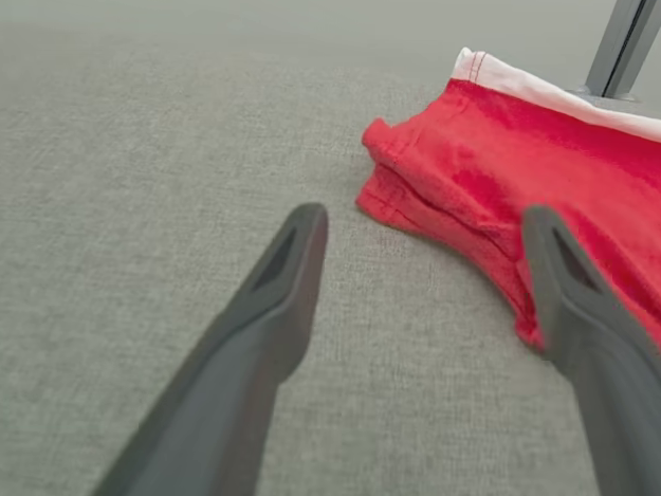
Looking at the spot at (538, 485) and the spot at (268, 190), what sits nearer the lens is the spot at (538, 485).
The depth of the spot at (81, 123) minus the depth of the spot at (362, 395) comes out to 4.2 inches.
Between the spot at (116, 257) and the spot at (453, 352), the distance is 4.9 inches.
